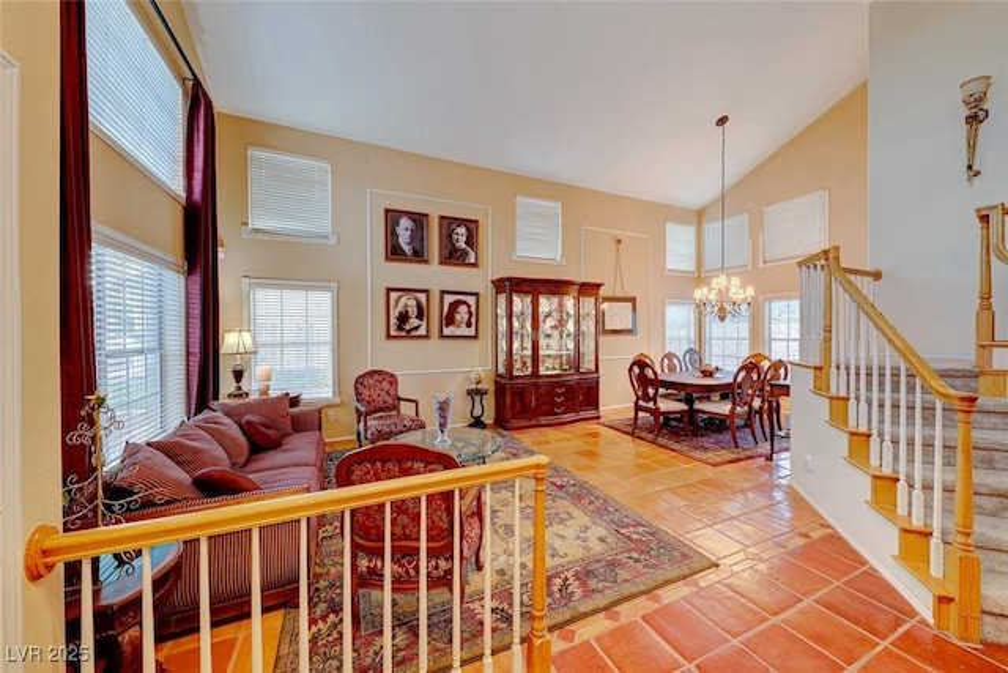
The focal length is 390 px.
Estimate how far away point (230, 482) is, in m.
1.967
